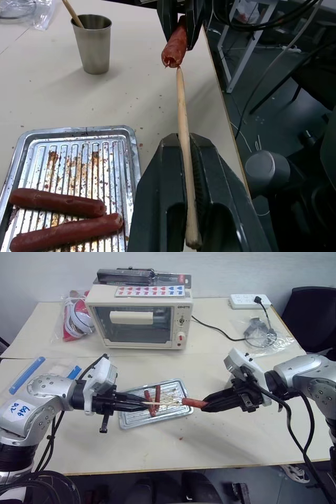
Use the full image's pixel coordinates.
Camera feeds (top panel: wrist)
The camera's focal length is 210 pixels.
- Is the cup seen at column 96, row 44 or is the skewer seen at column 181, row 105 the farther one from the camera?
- The cup.
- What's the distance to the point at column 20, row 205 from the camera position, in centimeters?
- 19.6 centimeters.
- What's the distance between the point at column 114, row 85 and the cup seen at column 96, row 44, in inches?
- 2.7 inches.
